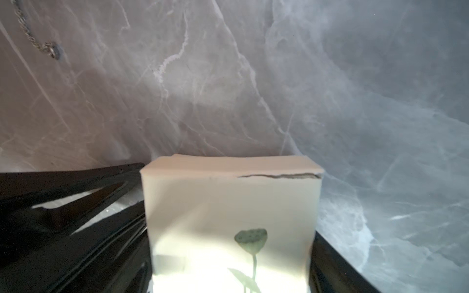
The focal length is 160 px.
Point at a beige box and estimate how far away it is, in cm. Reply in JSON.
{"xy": [232, 211], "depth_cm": 8.0}
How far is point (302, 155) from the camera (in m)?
0.109
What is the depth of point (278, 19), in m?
0.096
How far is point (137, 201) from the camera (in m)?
0.132
